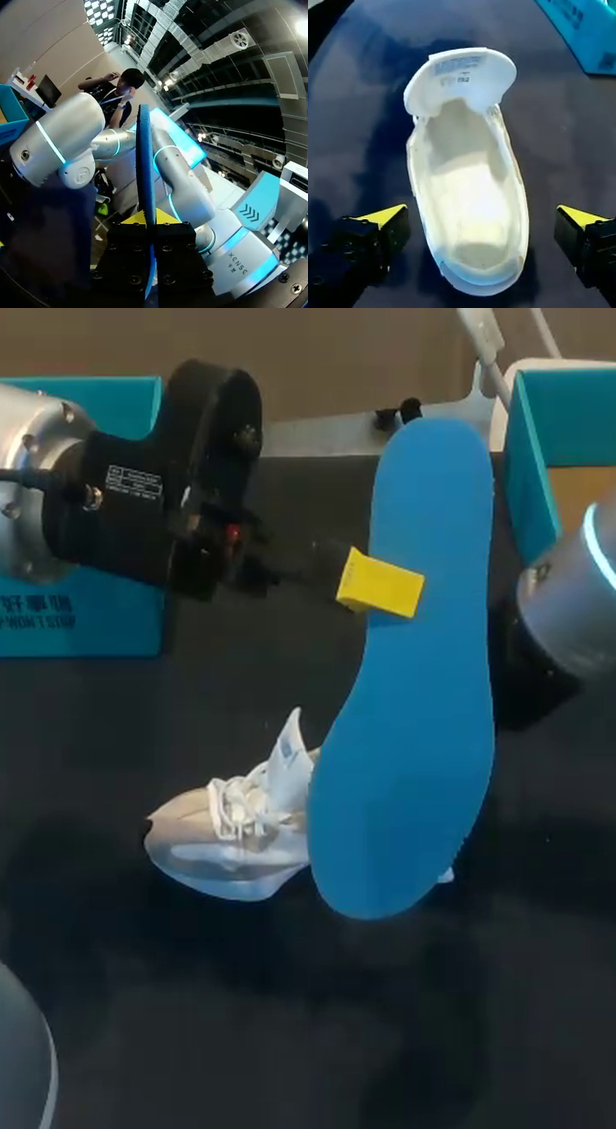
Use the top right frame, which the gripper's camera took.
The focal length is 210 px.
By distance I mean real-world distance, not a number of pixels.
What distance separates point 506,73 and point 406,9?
520mm

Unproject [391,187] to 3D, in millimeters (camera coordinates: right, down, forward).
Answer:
(-93, 45, 256)

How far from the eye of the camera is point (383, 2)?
0.511 metres

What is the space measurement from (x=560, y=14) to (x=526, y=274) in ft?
1.649

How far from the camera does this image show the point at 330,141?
0.291 m

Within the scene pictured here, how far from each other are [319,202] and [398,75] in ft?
0.835

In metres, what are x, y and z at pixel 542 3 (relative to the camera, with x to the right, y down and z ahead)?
(0.212, -0.409, 0.417)

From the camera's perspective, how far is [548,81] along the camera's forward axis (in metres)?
0.314

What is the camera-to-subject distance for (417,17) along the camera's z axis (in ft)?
1.422

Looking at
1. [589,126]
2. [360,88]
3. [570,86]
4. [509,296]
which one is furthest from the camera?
[360,88]

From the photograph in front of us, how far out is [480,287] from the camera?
11.5 centimetres

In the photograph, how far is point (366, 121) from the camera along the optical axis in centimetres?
30.2

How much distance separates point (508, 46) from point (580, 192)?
30.1 cm

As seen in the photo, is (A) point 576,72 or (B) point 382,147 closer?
(B) point 382,147

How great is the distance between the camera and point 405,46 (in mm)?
377

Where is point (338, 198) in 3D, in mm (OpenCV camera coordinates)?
(-178, 67, 253)

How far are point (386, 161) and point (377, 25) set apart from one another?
39.9 centimetres

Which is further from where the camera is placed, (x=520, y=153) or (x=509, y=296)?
(x=520, y=153)

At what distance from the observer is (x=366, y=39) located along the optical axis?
1.340ft

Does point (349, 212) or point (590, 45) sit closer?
point (349, 212)

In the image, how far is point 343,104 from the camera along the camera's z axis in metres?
0.322

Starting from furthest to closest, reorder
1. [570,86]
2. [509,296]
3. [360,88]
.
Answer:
1. [360,88]
2. [570,86]
3. [509,296]

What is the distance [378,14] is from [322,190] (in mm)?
504
